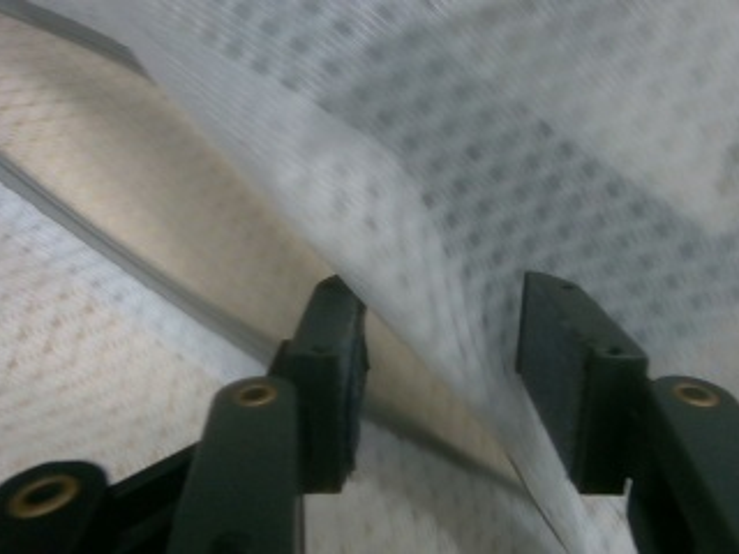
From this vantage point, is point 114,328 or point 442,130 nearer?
point 442,130

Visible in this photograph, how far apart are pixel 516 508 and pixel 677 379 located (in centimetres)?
6.4

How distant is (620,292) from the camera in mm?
113

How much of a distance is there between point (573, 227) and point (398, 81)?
0.162 feet

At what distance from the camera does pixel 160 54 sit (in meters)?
0.101

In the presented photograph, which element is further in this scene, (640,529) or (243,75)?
(243,75)

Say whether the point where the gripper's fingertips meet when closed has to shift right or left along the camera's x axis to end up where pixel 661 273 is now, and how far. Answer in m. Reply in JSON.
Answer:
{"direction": "right", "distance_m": 0.054}

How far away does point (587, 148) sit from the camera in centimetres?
10.9

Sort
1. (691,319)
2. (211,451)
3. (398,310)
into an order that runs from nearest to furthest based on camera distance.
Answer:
(211,451)
(398,310)
(691,319)

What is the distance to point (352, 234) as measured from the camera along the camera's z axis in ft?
0.301

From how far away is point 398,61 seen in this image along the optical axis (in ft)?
0.322

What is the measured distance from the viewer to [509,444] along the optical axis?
105 mm

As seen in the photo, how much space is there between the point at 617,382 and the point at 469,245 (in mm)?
40

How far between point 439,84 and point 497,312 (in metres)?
0.048

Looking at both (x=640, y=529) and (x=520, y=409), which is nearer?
(x=640, y=529)

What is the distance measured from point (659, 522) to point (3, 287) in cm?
15.0

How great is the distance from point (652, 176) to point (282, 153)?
0.272ft

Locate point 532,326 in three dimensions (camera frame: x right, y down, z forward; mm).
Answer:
(30, 9, 92)

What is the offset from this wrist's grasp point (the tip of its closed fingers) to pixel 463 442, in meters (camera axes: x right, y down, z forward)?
(0.009, 0.035, 0.014)

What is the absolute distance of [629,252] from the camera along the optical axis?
0.368 ft

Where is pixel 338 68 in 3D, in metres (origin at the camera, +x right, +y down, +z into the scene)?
(-0.006, -0.040, 0.096)

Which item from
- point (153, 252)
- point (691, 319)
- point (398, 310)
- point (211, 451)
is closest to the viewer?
point (211, 451)

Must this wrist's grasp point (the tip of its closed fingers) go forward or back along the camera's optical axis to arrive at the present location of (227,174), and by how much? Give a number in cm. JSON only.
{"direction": "forward", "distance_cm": 4.3}

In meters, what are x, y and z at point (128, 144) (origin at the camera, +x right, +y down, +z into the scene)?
(-0.071, -0.039, 0.153)

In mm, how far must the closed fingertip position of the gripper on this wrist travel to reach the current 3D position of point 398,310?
21

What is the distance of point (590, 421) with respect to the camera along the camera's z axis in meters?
0.072

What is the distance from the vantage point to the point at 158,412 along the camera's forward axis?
0.126 meters
